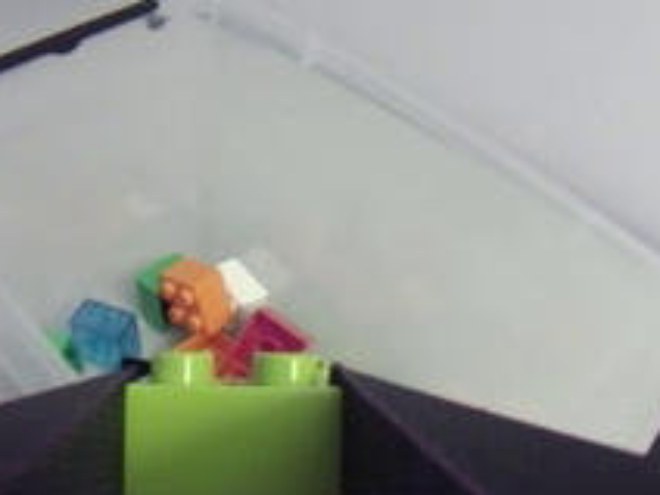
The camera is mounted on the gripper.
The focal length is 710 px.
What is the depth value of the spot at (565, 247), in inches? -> 10.5 in.
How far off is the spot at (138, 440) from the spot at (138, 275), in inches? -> 12.0 in.
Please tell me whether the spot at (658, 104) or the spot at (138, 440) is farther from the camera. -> The spot at (658, 104).
